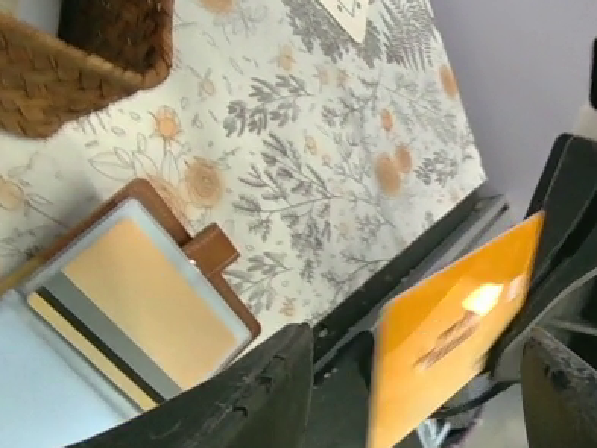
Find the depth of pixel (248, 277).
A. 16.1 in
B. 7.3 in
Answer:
A
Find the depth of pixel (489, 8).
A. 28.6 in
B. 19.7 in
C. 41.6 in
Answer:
A
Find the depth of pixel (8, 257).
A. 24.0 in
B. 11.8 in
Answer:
B
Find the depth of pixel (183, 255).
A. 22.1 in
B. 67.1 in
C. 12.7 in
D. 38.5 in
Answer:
C
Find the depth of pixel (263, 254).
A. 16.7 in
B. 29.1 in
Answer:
A
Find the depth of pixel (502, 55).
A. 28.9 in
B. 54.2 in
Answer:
A
